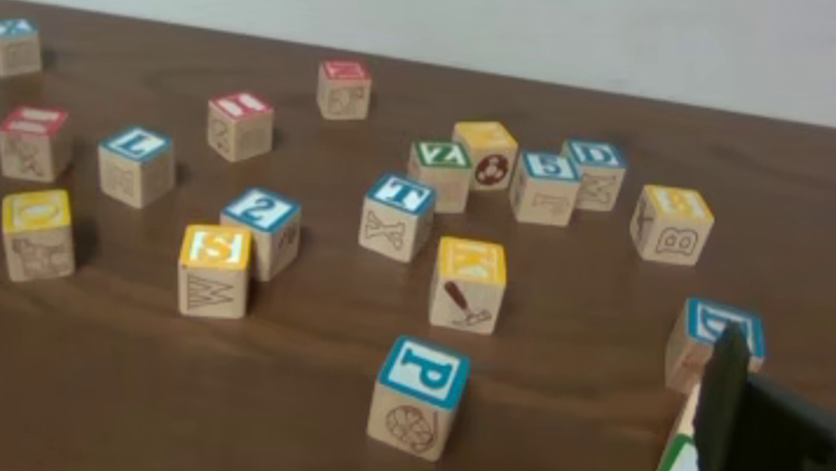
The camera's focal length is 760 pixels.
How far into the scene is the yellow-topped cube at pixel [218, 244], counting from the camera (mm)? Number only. 346
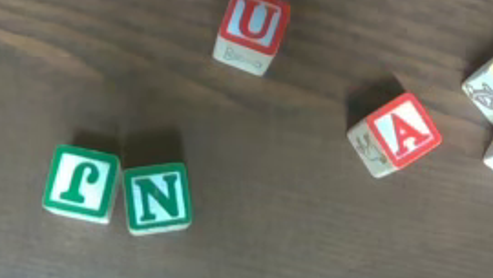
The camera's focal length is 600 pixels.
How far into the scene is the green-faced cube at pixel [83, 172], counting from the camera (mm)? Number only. 273
